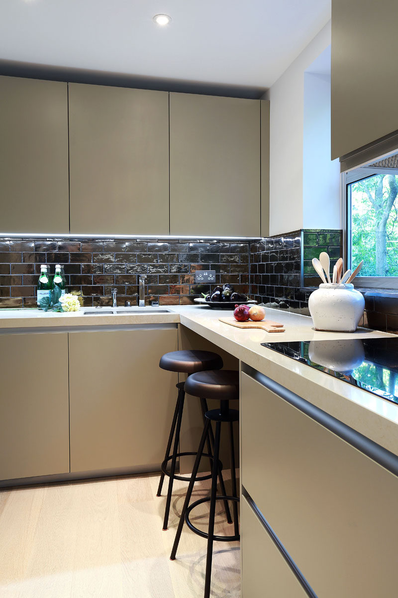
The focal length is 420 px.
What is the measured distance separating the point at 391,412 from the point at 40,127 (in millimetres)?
2623

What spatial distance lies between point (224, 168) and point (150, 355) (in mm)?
1354

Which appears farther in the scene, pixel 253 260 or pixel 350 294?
pixel 253 260

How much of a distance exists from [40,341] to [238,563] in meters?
1.48

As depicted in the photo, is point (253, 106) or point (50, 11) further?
point (253, 106)

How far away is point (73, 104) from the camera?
8.66ft

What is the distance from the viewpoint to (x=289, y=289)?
263cm

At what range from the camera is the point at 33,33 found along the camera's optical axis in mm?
2238

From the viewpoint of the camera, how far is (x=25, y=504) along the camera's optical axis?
2.19 metres

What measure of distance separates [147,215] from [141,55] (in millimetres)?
920

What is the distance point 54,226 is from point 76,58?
3.27 feet

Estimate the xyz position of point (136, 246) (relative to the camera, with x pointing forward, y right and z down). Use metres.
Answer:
(3.07, -0.45, -0.38)

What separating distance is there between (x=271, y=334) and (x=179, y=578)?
39.4 inches

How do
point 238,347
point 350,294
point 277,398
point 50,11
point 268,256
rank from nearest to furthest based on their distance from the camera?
point 277,398
point 238,347
point 350,294
point 50,11
point 268,256

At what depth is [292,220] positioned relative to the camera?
2580mm

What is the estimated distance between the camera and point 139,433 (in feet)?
8.13

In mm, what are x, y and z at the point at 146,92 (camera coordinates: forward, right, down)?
(2740, -339, -1331)

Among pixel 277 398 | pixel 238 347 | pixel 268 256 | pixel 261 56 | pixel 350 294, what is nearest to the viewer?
pixel 277 398

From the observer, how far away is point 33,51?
2.43 m

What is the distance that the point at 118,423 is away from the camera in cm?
245

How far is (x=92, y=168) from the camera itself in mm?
2684

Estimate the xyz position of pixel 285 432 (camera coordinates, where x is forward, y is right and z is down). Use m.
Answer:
(1.03, 0.21, 0.32)

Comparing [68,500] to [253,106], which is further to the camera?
[253,106]
